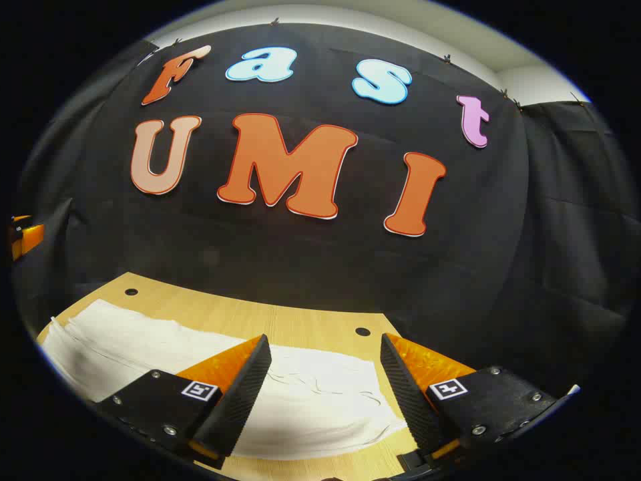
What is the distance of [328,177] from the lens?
0.55 meters

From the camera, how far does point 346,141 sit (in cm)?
51.4

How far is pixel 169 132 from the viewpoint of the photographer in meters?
0.41

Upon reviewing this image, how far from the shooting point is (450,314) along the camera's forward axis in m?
0.71

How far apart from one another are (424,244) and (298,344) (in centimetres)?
53.6

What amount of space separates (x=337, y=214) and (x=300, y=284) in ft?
0.90

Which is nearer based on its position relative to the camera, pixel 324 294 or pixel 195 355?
pixel 195 355

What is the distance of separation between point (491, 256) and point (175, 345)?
3.432 feet

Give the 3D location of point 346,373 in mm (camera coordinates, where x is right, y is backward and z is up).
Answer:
(61, -407, -350)

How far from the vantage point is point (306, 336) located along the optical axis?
1.813 feet

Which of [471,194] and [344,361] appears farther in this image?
[471,194]

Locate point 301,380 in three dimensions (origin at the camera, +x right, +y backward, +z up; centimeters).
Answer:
(-4.2, -36.4, -33.7)

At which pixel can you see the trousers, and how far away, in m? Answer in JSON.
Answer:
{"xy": [301, 394], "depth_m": 0.318}

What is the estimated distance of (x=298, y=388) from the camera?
1.099ft

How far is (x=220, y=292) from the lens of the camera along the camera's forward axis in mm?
638

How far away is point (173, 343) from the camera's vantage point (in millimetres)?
353

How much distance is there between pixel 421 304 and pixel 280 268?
0.55m

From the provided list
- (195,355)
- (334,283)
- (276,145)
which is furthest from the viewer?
(334,283)
